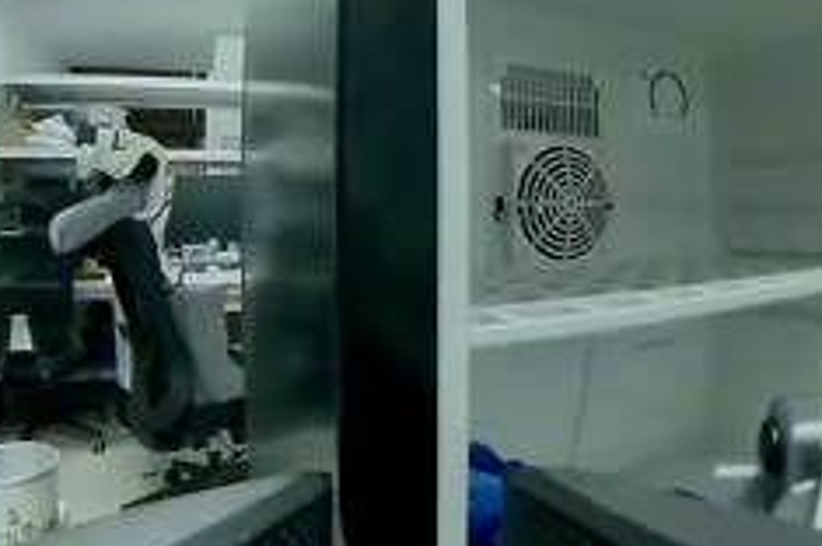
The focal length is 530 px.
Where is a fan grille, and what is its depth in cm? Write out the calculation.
Position in the image: (561, 201)
Edges: (563, 148), (563, 260)
Size in pixels = 260 - 148 = 112 px
Real size ~ 7.9 cm
Depth = focal length * real size / size in pixels = 530 * 7.9 / 112 = 37.4 cm
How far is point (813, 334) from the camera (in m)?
0.342
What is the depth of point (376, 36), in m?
0.106
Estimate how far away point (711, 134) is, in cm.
43.3
